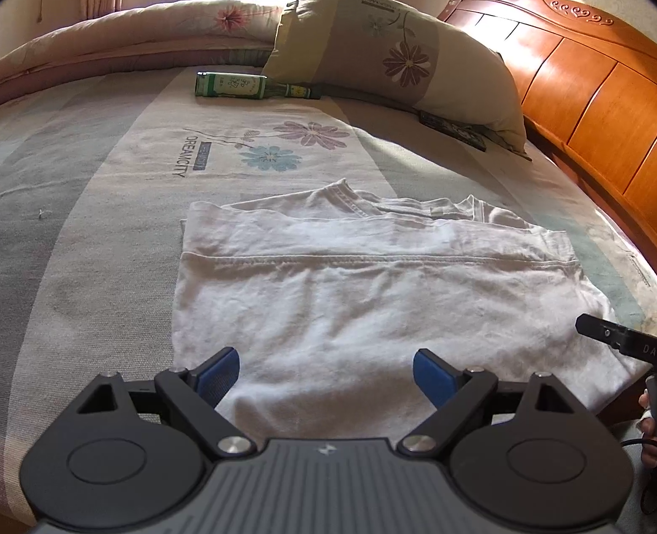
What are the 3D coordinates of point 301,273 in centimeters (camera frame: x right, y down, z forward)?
(-1.9, 0.5, 22.3)

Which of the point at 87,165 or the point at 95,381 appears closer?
the point at 95,381

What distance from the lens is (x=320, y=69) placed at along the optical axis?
0.550 m

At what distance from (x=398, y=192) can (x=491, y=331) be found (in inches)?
7.74

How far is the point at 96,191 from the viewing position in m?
0.254

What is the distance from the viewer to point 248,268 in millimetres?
216

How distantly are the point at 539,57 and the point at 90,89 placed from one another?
142.6 centimetres

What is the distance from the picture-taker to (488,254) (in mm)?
288

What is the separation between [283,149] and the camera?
0.385 m

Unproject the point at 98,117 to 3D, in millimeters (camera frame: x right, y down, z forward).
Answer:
(-390, -259, 383)

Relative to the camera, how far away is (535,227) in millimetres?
378

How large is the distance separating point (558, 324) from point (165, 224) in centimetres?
37.5

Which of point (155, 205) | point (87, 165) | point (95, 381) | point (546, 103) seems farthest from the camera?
point (546, 103)

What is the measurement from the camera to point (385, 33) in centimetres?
52.5

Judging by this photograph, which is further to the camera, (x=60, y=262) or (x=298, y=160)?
(x=298, y=160)

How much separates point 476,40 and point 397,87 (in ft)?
1.076

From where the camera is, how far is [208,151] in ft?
1.143
